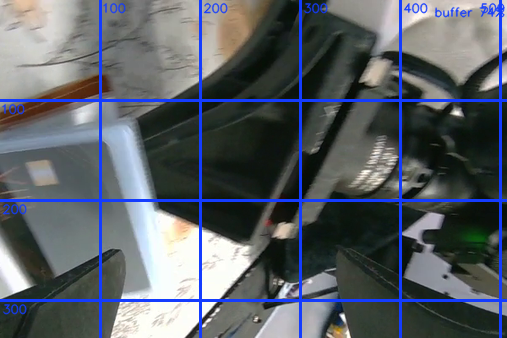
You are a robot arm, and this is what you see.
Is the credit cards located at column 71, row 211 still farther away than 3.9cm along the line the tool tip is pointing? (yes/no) No.
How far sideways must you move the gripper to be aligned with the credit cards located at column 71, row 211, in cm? Left by 6.9cm.
